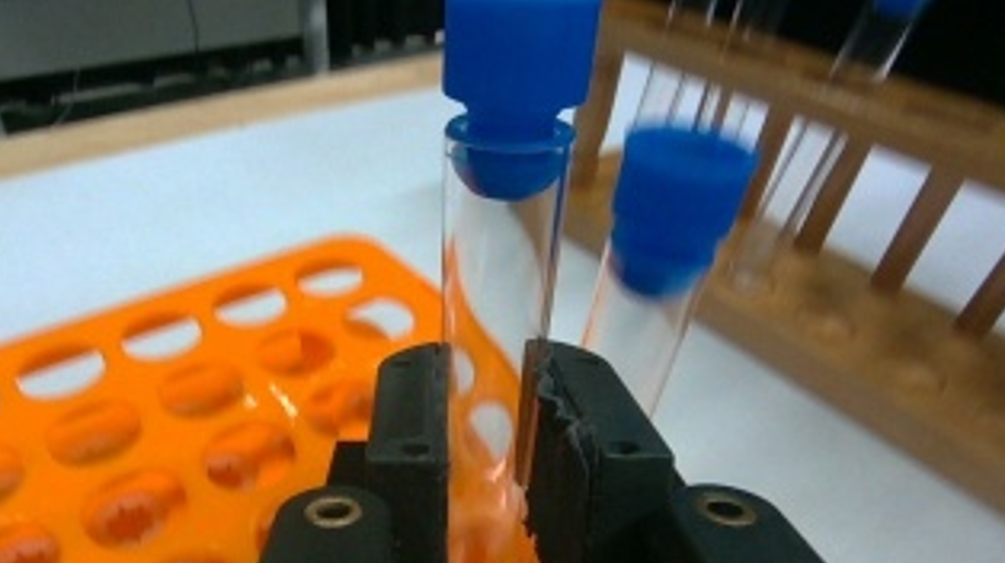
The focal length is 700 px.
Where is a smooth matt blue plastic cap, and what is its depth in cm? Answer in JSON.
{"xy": [689, 167], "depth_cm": 8.2}
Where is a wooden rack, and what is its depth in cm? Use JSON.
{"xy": [990, 407], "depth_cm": 20.5}
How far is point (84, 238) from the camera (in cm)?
27.9
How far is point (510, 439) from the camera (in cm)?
8.3
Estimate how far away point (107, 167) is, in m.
0.33
